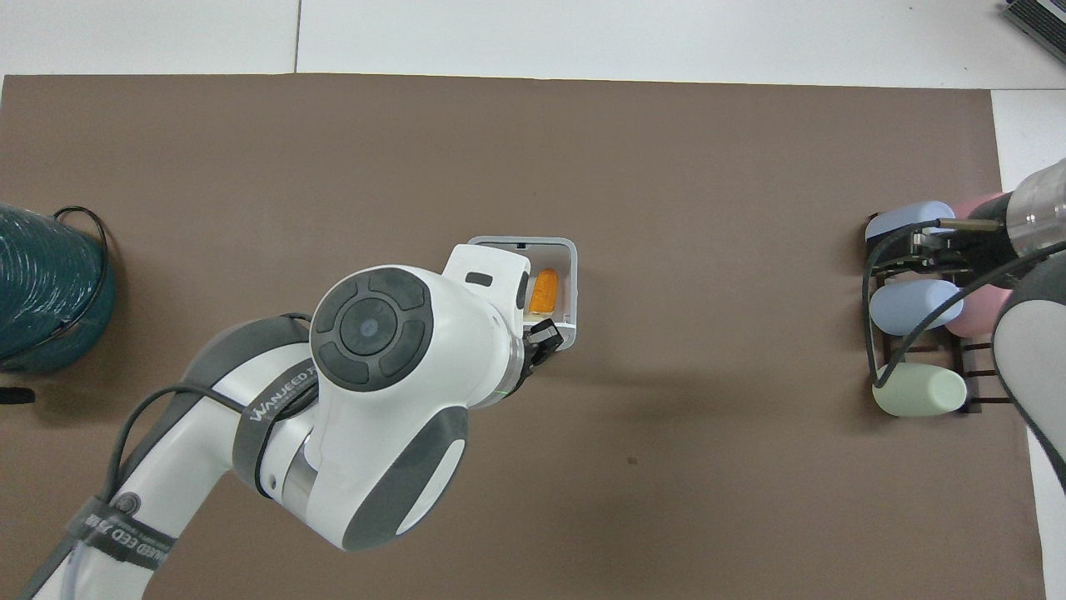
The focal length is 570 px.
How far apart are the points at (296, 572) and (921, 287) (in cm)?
96.0
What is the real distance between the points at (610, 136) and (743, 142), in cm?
21.4
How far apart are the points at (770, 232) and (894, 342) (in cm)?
24.3
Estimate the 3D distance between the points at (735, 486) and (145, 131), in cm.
108.4
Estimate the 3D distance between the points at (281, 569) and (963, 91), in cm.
129.2
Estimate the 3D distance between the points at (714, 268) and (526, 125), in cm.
37.6
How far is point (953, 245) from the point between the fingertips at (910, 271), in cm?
11.3
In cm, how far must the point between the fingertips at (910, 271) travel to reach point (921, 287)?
24.7
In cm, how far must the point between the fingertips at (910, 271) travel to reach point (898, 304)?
27.4
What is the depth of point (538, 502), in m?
0.84
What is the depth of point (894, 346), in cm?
85.7
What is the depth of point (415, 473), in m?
0.34
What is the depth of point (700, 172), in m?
0.92
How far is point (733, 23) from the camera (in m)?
0.96
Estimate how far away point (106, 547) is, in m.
0.32
